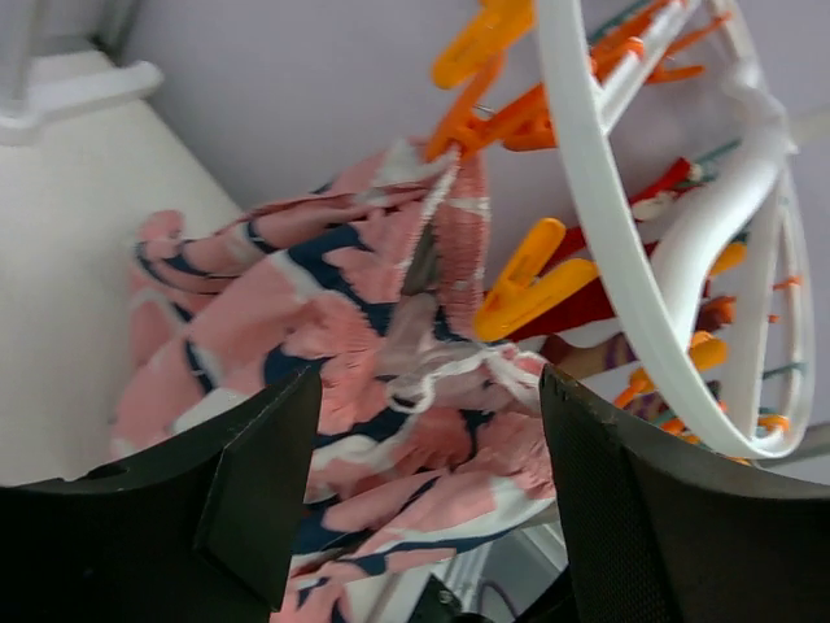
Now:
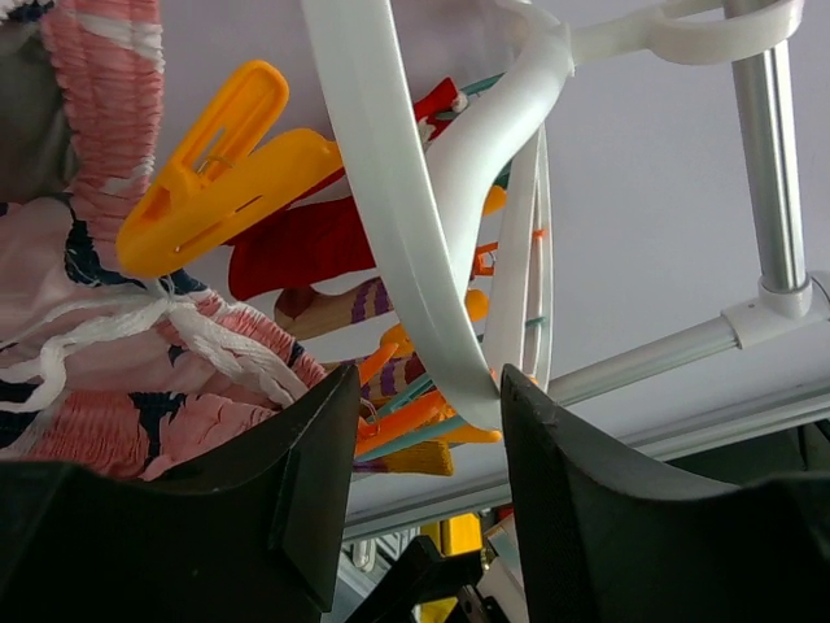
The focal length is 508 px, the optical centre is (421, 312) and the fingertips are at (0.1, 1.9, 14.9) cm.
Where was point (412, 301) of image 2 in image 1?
[648, 352]
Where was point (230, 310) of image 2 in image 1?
[522, 357]
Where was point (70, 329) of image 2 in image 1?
[436, 368]
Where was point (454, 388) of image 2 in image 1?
[691, 419]
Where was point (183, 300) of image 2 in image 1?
[493, 350]
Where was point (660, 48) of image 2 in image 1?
out of view
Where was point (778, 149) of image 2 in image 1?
out of view
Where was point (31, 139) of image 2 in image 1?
[419, 263]
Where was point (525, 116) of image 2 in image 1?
[742, 202]
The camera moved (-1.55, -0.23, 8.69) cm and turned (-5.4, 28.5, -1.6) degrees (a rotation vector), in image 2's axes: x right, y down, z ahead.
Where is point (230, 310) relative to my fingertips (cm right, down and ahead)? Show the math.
In image 1: (522, 357)
Lens distortion: small
Without the rotation = (522, 357) rotated by (5.4, -28.5, 1.6) degrees = (262, 308)
Shift in x = 262 − 230 = 32 px
Pixels from centre = 262 − 421 = -159 px
Depth = (focal length × move right − pixels from centre × move ahead) / shift = (508 × (-1.55) − (-159) × 8.69) / 32 = (-787.4 − (-1381.71)) / 32 = 594.31 / 32 = 18.6 cm
Right of the camera = (x − centre x) × depth / focal length = (230 − 421) × 18.6 / 508 = -7.0 cm
Down from the camera = (y − centre y) × depth / focal length = (310 − 312) × 18.6 / 508 = -0.1 cm
From the fingertips = (right, down, depth) − fingertips = (-7.0, -0.1, 18.6) − (0.1, 1.9, 14.9) = (-7.1, -2.0, 3.7) cm
Would closing now pinch that exact spot? no
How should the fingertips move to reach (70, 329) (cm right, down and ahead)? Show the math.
In image 1: (436, 368)
Lens distortion: small
Without the rotation = (436, 368) rotated by (5.4, -28.5, 1.6) degrees = (164, 319)
Shift in x = 164 − 70 = 94 px
Pixels from centre = 164 − 421 = -257 px
Depth = (focal length × move right − pixels from centre × move ahead) / shift = (508 × (-1.55) − (-257) × 8.69) / 94 = (-787.4 − (-2233.33)) / 94 = 1445.93 / 94 = 15.4 cm
Right of the camera = (x − centre x) × depth / focal length = (70 − 421) × 15.4 / 508 = -10.6 cm
Down from the camera = (y − centre y) × depth / focal length = (329 − 312) × 15.4 / 508 = 0.5 cm
From the fingertips = (right, down, depth) − fingertips = (-10.6, 0.5, 15.4) − (0.1, 1.9, 14.9) = (-10.7, -1.4, 0.5) cm
Would closing now pinch that exact spot? no
